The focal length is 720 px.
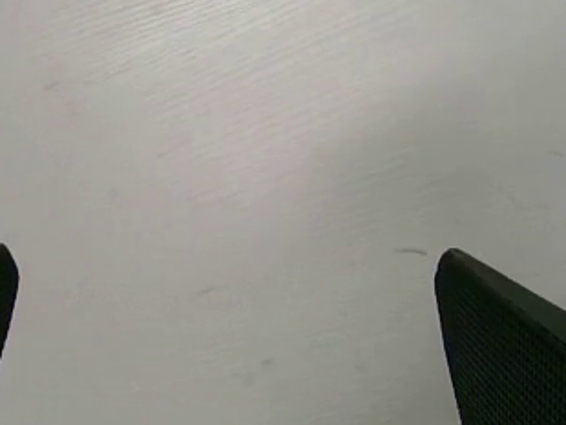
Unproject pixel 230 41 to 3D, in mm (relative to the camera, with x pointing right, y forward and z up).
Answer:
(-29, 386, 94)

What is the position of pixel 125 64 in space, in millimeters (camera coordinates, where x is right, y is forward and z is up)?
(-89, 397, 84)

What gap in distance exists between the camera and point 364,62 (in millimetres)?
377

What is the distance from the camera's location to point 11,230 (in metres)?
0.42

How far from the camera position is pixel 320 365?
1.321ft

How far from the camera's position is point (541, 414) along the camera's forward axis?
10.0cm

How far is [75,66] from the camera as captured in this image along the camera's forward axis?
1.319ft

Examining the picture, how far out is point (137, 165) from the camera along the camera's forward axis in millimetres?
404

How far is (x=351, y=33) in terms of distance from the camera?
1.232ft

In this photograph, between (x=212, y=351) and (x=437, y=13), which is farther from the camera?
(x=212, y=351)

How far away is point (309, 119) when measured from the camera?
1.264 ft

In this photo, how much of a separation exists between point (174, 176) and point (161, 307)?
7.7 cm

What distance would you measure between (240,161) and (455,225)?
120 millimetres

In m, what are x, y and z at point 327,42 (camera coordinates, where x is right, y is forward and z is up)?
(0.023, 0.378, 0.090)

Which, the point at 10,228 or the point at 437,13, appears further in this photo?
the point at 10,228

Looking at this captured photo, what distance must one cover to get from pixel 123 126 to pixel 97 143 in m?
0.02

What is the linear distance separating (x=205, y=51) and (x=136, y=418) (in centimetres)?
21.8

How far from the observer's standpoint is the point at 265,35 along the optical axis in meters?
0.38

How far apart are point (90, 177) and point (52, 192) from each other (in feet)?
0.09

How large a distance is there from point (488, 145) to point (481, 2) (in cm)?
7.3
